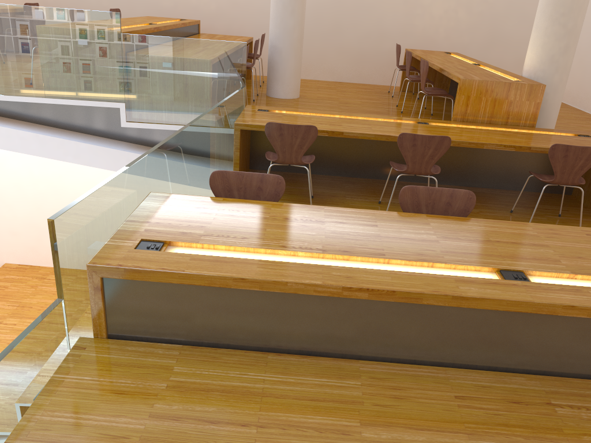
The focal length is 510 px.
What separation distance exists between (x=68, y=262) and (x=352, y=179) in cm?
332

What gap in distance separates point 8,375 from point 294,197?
115 inches

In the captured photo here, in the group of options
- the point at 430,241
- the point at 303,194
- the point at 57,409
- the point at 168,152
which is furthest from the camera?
the point at 303,194

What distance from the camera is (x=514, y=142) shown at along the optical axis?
13.3 ft

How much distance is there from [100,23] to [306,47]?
4.15 m

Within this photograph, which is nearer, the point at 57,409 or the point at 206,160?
the point at 57,409

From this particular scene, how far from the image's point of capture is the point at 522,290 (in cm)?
187

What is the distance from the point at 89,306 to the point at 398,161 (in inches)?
134

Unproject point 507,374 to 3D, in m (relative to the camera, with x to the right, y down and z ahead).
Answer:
(0.79, 0.57, 1.91)

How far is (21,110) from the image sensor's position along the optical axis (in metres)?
4.89

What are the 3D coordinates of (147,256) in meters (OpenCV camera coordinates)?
(-0.55, 0.13, 1.90)

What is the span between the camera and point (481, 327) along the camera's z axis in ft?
6.12

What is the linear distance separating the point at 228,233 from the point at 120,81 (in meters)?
3.07

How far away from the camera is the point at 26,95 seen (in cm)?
461

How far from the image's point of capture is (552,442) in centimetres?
162

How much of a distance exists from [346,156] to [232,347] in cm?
316

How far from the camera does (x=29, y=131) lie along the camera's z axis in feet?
15.5

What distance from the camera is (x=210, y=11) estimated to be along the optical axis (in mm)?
7822

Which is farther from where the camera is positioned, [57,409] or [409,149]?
[409,149]

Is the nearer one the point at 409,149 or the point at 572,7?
the point at 409,149

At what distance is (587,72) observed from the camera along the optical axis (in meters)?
7.21

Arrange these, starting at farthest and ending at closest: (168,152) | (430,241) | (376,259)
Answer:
(168,152), (430,241), (376,259)

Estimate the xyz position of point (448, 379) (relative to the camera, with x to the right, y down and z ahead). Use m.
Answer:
(0.55, 0.58, 1.86)
